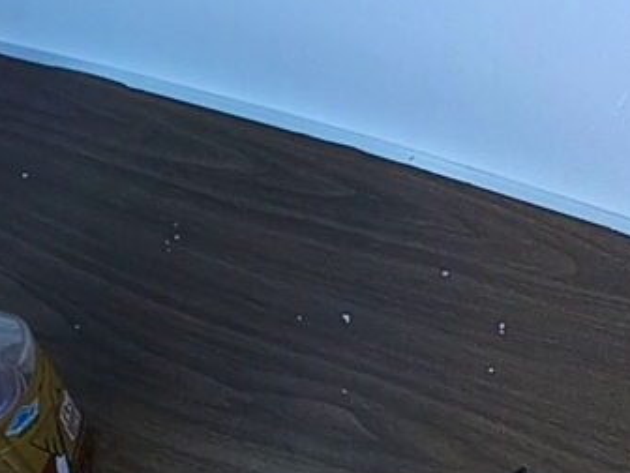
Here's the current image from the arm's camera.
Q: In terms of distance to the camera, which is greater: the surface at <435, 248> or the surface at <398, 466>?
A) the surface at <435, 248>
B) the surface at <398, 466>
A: A) the surface at <435, 248>
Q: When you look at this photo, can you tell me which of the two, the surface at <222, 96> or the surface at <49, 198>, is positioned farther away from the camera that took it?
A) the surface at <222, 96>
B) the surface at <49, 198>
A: A) the surface at <222, 96>
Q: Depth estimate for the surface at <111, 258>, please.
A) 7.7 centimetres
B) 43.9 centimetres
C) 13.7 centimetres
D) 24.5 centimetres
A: B) 43.9 centimetres
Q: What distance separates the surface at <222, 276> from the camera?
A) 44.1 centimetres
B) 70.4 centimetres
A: A) 44.1 centimetres
